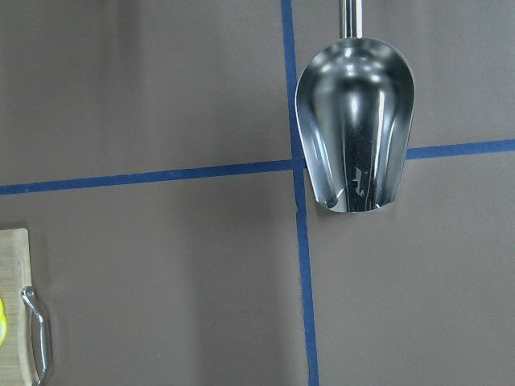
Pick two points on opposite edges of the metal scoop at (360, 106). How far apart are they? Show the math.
True span ≈ 9.7 cm
Opposite edges: (295, 106), (413, 106)
Apparent span = 413 - 295 = 118 px
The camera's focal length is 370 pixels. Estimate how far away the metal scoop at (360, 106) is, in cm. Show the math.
Depth = focal length * true span / apparent span = 370 * 9.7 / 118 = 30.4 cm
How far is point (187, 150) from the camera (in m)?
0.37
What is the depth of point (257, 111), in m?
0.36
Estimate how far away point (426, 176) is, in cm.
33.8
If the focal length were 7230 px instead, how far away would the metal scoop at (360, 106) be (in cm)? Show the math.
Depth = focal length * true span / apparent span = 7230 * 9.7 / 118 = 594.3 cm
